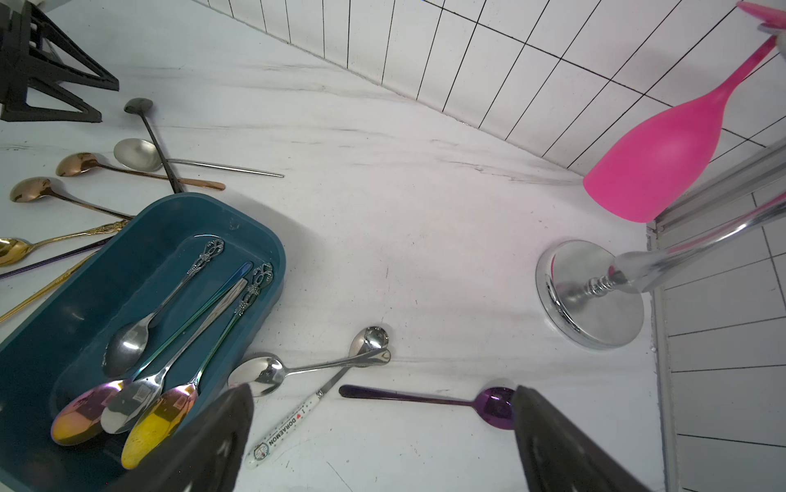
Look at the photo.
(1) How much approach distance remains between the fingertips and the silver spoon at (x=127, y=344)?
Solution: 14 centimetres
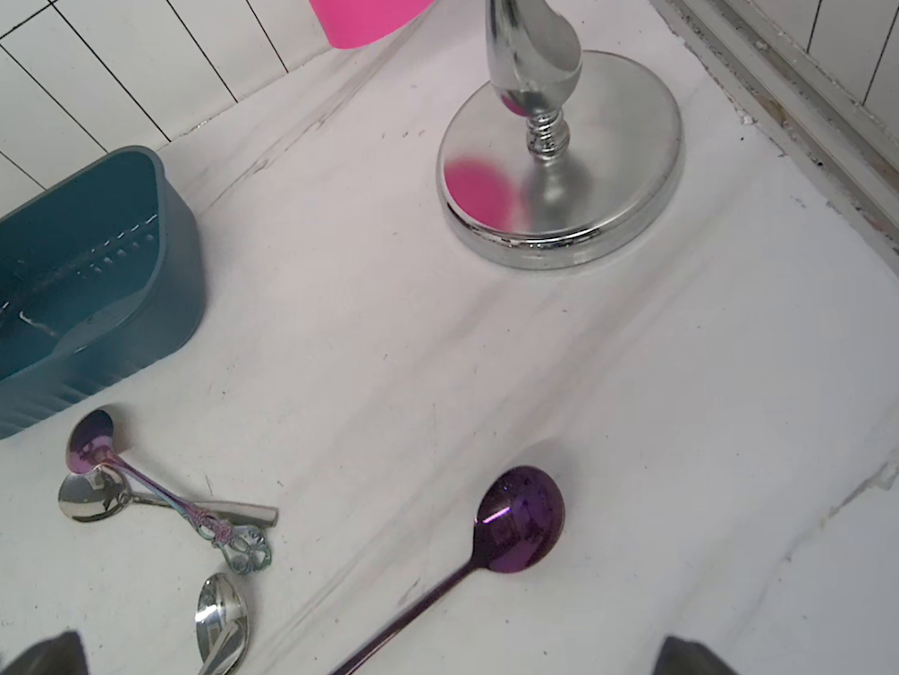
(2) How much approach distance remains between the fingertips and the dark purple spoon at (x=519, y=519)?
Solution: 15 centimetres
